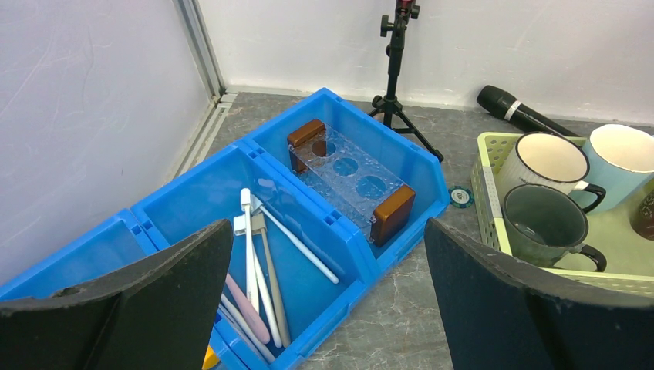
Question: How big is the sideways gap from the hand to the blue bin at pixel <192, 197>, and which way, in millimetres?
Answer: left: 172 mm

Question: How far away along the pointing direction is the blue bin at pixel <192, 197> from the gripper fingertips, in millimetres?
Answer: 174 mm

